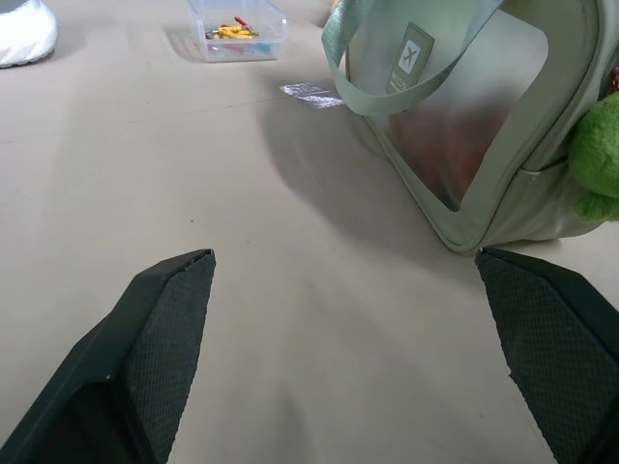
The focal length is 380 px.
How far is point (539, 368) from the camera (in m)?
0.077
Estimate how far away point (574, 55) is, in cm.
14.9
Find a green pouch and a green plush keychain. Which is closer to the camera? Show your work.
Green pouch: at (485, 145), depth ≈ 19.6 cm
Green plush keychain: at (598, 159), depth ≈ 16.0 cm
Depths: 16.0 < 19.6
Closer to the camera: green plush keychain
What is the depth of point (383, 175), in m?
0.287
